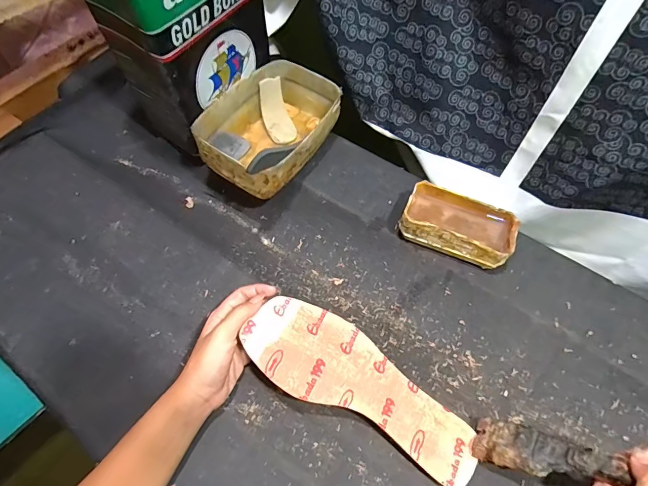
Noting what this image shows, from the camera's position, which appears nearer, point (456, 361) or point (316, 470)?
point (316, 470)

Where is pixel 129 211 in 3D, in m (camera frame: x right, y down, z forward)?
(-0.241, -0.039, 0.491)

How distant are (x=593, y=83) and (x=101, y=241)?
59.2 cm

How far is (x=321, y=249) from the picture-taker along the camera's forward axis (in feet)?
1.668

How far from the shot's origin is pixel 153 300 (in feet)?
1.448

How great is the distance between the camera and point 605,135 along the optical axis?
18.55 inches

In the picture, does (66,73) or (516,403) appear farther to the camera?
(66,73)

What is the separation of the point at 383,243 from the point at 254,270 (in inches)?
6.31

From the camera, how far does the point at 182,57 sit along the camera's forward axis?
41.7cm

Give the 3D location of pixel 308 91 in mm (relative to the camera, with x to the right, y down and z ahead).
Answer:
(-21, -209, 546)

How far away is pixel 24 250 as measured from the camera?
463 mm

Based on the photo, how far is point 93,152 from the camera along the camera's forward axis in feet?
1.816

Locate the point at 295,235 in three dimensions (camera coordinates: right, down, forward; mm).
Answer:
(-37, -10, 516)

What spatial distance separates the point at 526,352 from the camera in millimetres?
438

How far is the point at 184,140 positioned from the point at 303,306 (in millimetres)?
280

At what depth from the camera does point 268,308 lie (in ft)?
1.266

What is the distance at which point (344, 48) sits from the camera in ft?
1.837

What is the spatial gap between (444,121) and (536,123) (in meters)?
0.117

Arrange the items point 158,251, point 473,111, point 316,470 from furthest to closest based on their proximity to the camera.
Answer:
point 473,111
point 158,251
point 316,470

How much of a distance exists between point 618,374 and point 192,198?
545 millimetres

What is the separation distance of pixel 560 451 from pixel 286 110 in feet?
1.630

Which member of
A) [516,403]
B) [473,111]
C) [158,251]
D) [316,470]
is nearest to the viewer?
[316,470]

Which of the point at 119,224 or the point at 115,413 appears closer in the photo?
the point at 115,413
